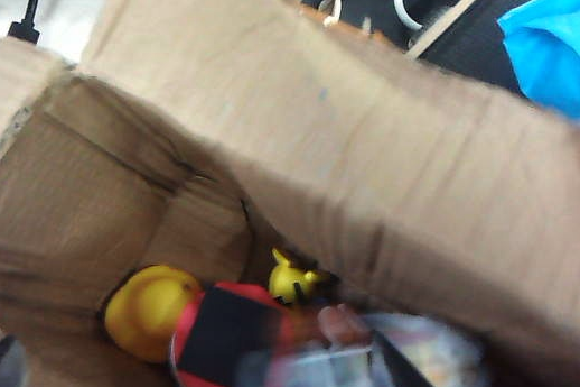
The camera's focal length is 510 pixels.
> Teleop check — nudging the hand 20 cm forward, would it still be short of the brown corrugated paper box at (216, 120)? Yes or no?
no
